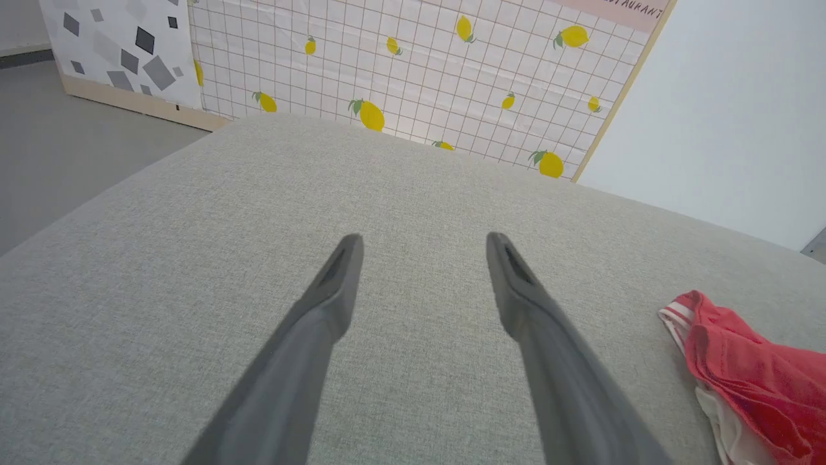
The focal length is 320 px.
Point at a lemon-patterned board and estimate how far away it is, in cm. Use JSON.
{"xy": [488, 81], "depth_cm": 87.9}
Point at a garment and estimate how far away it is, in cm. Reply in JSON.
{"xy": [746, 363], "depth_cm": 21.7}
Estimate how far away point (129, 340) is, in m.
0.179
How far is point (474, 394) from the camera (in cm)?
19.5
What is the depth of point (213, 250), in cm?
23.8
